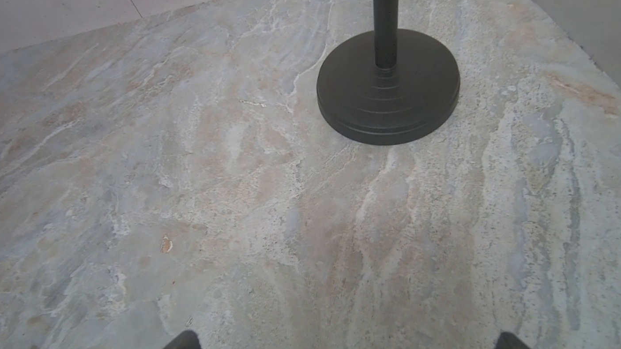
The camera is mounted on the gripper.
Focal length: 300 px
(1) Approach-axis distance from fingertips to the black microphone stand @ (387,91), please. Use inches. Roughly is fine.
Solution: 6 in
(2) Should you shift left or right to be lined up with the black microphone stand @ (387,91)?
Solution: Right
